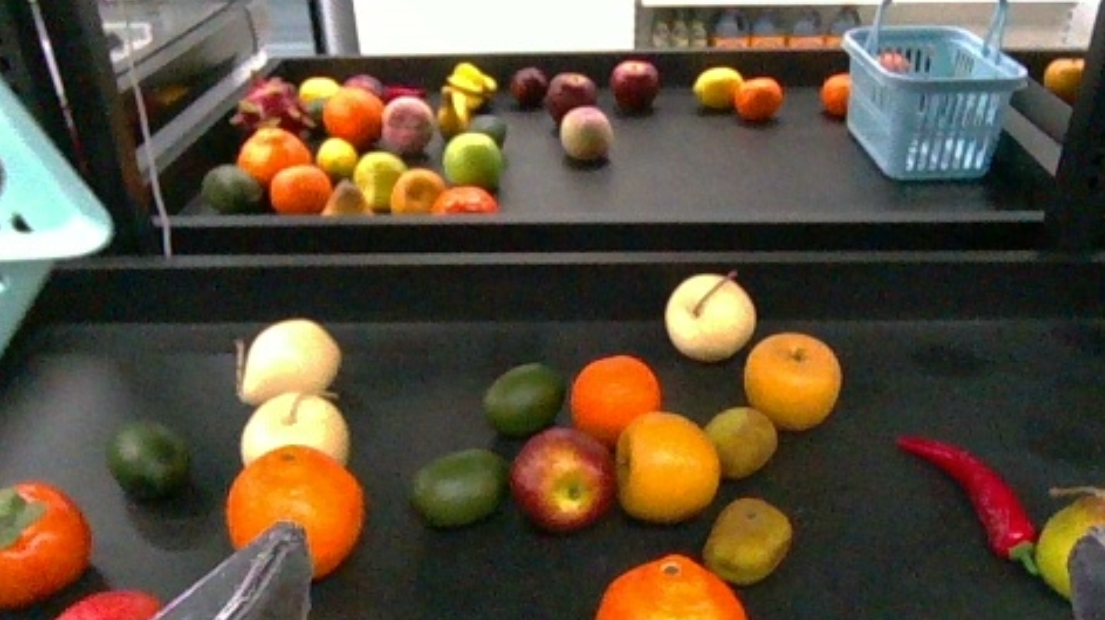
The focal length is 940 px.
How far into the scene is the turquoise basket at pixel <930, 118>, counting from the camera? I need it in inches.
It's roughly 51.8 in from the lens.
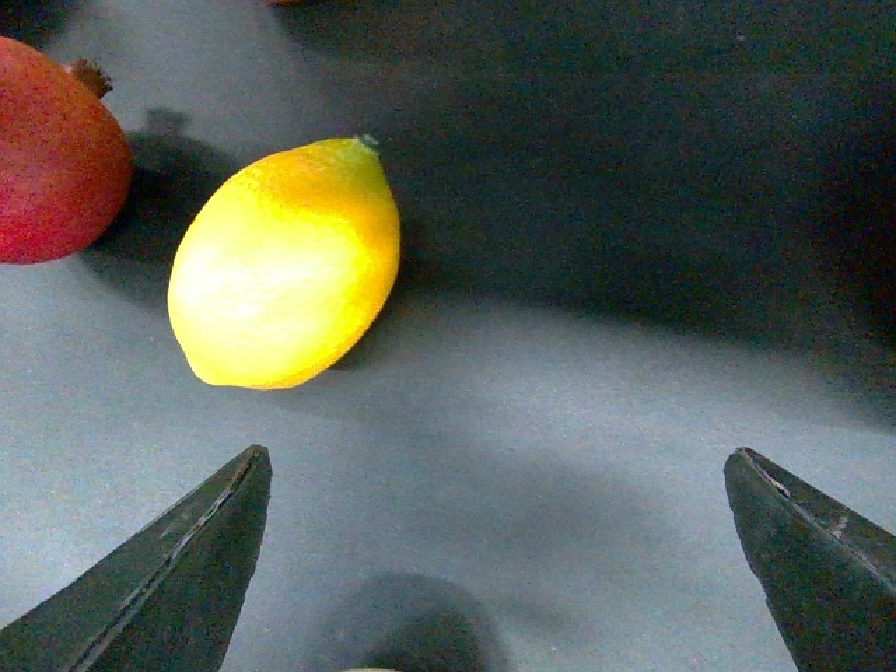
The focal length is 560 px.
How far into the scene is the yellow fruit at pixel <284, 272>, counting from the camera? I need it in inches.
It's roughly 5.9 in from the lens.
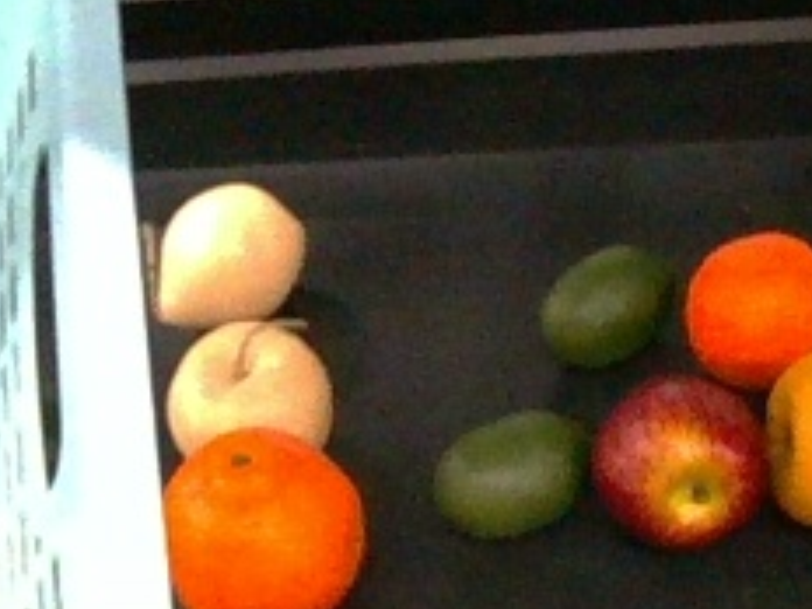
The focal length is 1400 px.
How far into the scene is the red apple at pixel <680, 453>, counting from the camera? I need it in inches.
It's roughly 24.3 in from the lens.
